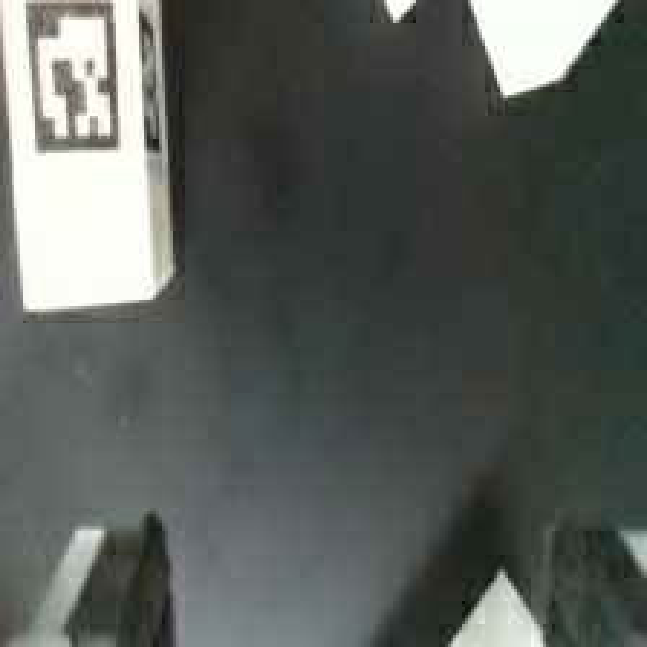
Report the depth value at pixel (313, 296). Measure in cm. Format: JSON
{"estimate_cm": 15.2}

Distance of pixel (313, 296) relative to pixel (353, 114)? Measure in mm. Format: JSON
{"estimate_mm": 36}

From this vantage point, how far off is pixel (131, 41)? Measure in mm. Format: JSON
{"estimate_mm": 110}

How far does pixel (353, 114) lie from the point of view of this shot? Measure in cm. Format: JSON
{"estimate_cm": 14.9}

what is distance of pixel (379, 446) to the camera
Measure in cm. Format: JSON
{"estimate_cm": 15.9}

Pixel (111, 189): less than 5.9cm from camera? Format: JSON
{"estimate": false}

